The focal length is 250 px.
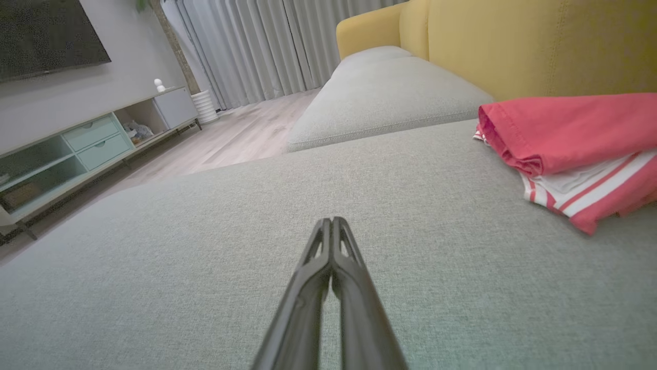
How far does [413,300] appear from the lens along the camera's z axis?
0.17 meters

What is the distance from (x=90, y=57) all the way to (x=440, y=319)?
10.031ft

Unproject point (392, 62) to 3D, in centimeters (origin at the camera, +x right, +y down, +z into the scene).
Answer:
(31.5, -70.9, 124.9)

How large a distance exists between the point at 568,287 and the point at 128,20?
373.0cm

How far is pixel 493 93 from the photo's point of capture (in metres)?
0.65

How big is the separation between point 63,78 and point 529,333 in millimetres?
2969

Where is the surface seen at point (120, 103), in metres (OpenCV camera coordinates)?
(-1.957, -0.955, 2.313)

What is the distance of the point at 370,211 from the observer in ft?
0.80

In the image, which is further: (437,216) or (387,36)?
(387,36)

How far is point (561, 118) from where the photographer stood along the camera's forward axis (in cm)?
22.4

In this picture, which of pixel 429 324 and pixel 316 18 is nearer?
pixel 429 324

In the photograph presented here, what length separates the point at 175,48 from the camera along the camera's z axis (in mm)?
2810

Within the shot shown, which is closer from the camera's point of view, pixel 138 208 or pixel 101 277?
pixel 101 277

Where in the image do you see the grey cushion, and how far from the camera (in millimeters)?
[205,246], 266 millimeters

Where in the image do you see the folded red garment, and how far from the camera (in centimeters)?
(569, 149), 19.2 centimeters

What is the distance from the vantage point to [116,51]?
230.6cm

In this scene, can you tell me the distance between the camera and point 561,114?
22.5 centimetres

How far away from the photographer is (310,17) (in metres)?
3.06

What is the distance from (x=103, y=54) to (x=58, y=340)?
2.94m
